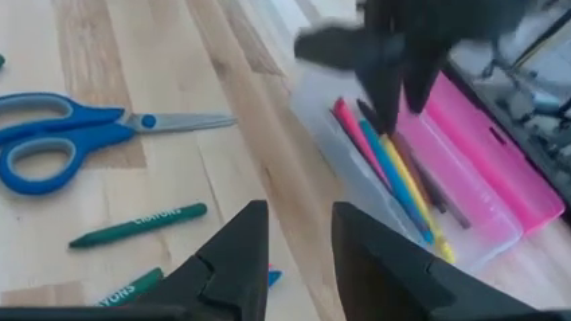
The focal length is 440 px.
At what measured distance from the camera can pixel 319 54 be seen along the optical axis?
287mm

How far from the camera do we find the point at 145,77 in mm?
351

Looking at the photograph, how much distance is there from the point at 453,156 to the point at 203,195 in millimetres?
258

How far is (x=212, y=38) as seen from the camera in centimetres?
43.5

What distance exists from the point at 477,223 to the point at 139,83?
32.6cm

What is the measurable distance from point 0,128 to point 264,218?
9.40 inches

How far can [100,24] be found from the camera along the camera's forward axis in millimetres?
365

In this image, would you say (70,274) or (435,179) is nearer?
(70,274)

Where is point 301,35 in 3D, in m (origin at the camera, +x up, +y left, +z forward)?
(0.087, -0.011, 0.300)

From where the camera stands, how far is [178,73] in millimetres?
375

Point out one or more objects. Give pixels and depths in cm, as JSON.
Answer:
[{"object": "scissors", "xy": [49, 129], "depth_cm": 26.5}]

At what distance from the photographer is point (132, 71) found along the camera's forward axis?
0.348 m

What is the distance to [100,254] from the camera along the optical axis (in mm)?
242

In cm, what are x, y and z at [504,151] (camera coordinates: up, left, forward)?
(1.2, -25.9, 53.1)

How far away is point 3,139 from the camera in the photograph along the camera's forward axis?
0.806 ft

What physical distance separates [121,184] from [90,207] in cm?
2.7

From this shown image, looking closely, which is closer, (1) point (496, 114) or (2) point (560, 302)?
(2) point (560, 302)

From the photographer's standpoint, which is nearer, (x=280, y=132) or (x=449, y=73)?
(x=280, y=132)
